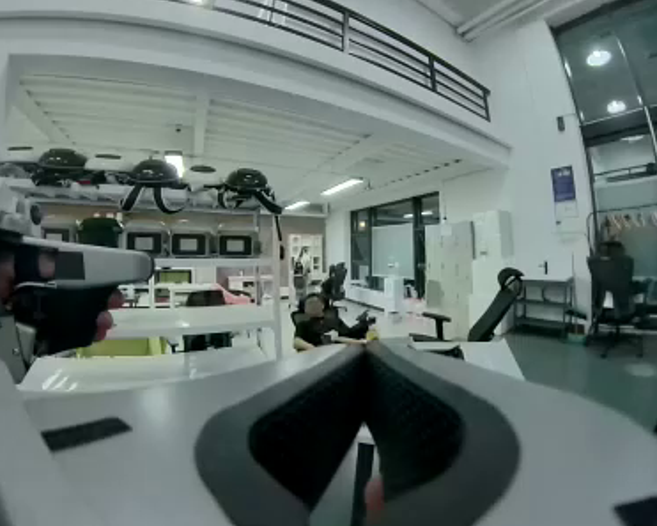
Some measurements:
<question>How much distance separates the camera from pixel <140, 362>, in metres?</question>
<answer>1.89 meters</answer>
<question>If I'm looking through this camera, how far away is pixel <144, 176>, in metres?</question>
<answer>1.46 meters</answer>
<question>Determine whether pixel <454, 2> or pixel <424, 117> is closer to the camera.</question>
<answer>Pixel <424, 117></answer>
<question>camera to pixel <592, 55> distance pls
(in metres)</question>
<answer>1.85 meters</answer>
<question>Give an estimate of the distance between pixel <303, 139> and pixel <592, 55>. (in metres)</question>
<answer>4.24 meters</answer>
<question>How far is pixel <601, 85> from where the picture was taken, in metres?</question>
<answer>1.89 meters</answer>
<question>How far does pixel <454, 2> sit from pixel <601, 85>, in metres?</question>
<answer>2.60 meters</answer>
